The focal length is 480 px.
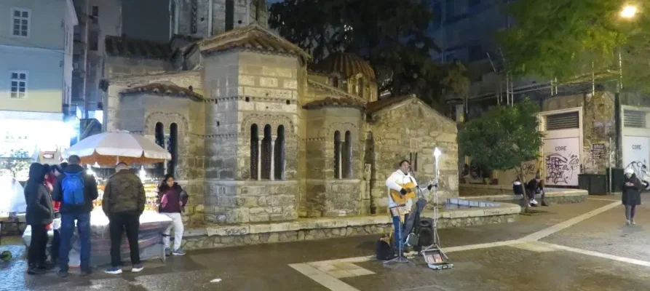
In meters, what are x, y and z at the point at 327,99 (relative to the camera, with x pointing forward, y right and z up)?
(13.12, 0.08, 1.27)

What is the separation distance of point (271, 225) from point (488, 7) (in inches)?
1015

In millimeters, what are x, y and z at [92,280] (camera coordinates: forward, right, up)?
(7164, -3489, -2029)

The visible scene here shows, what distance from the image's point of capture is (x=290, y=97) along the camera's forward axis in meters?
12.1

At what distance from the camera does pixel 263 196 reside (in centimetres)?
1171

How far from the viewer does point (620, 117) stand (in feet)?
80.4

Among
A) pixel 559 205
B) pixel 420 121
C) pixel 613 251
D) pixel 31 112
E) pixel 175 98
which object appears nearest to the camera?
pixel 613 251

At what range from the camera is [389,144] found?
15.2 metres

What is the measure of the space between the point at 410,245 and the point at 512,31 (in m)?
7.66

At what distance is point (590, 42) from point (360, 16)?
18.5 meters

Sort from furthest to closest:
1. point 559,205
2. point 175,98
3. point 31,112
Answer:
point 31,112, point 559,205, point 175,98

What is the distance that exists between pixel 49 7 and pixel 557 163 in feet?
92.8

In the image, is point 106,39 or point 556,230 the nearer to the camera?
point 556,230

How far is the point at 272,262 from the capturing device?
8.53 metres

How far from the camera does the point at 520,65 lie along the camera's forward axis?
11797mm

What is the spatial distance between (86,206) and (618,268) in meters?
8.69

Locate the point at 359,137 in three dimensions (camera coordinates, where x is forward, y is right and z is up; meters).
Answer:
(13.66, 0.98, 0.24)

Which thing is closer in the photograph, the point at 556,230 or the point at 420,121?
the point at 556,230

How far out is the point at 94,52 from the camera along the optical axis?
40.2m

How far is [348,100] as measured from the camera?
1338 centimetres

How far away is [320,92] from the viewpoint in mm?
14297

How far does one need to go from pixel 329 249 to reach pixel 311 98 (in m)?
5.45

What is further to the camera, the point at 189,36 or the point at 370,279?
the point at 189,36
